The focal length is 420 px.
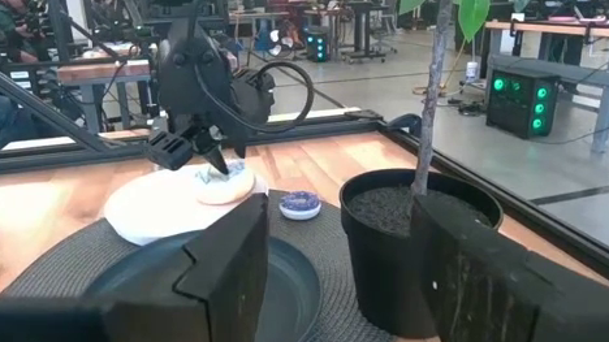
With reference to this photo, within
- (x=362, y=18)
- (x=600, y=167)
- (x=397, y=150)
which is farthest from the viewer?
(x=362, y=18)

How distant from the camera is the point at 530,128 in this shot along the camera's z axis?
3422 mm

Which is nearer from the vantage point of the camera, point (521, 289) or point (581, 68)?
point (521, 289)

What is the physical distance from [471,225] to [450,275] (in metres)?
0.011

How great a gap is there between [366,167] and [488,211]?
1.073 ft

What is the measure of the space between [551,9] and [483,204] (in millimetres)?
3538

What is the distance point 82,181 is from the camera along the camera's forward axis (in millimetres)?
633

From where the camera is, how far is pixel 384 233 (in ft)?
0.946

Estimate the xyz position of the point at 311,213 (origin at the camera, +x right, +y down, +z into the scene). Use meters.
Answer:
(0.008, 0.050, 0.503)

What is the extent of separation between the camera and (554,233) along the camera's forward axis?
446 millimetres

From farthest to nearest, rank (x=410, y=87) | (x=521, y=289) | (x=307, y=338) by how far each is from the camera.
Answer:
1. (x=410, y=87)
2. (x=307, y=338)
3. (x=521, y=289)

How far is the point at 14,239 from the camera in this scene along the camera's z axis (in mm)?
480

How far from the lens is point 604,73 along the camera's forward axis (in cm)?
305.0

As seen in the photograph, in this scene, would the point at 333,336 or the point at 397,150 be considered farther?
the point at 397,150

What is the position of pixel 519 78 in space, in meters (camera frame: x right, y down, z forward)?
(1.739, -0.748, 3.391)

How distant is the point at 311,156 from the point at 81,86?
5.228 ft

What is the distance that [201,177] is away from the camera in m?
0.560

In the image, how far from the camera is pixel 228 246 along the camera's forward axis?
0.076m

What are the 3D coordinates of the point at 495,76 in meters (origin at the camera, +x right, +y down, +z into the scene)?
(1.628, -0.813, 3.587)

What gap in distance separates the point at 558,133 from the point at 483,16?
13.139ft

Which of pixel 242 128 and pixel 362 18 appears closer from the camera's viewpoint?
pixel 242 128

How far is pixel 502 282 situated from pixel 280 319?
0.294 metres

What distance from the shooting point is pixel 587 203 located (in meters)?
2.486
